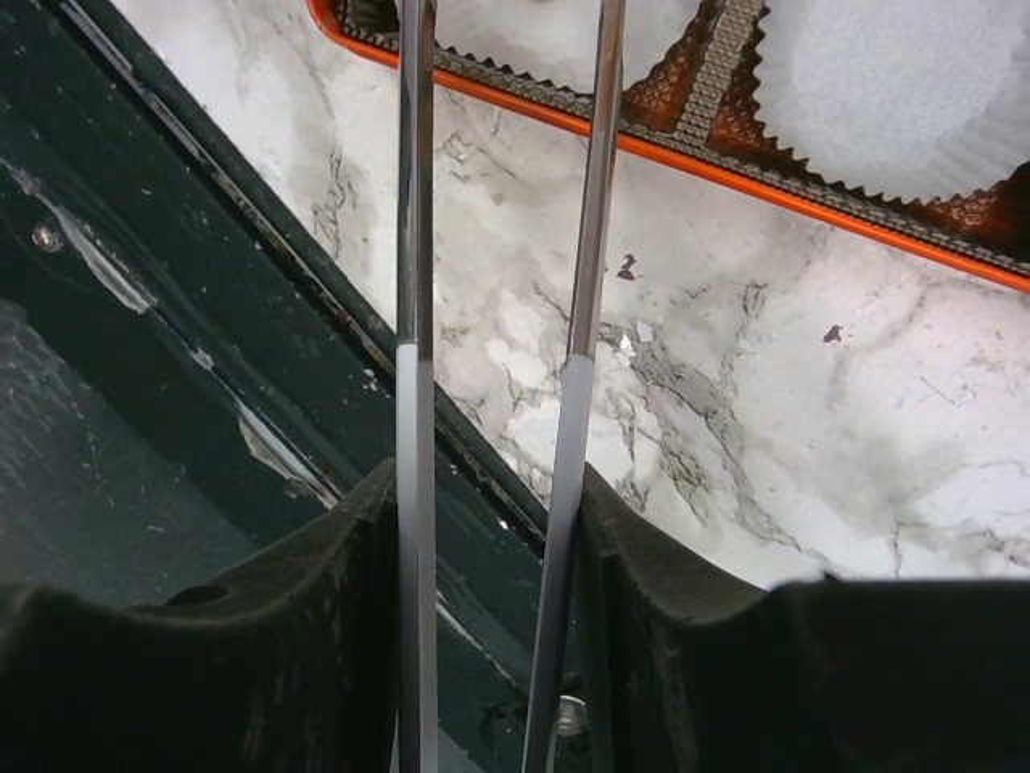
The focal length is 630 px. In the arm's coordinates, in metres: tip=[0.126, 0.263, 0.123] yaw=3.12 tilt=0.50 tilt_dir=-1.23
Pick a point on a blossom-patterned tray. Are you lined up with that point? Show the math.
Blossom-patterned tray: pixel (688, 116)
Where the gripper would land: (560, 331)
Offset right in the image ≈ 0.041 m
Offset up in the image ≈ 0.077 m
Image right, in the arm's axes = (cos(yaw), sin(yaw)) = (cos(3.12), sin(3.12)) = (-1.000, 0.022)
Image up, in the arm's axes = (-sin(yaw), cos(yaw)) = (-0.022, -1.000)
Move = offset right × image right + offset up × image up = 0.041 × (-1.000, 0.022) + 0.077 × (-0.022, -1.000) = (-0.043, -0.076) m
New position = tip + move = (0.126, 0.263) + (-0.043, -0.076) = (0.083, 0.187) m
Length of the move = √((-0.043)² + (-0.076)²) = 0.087 m
Lined up (within 0.02 m)? 0.087 ≥ 0.02, so no
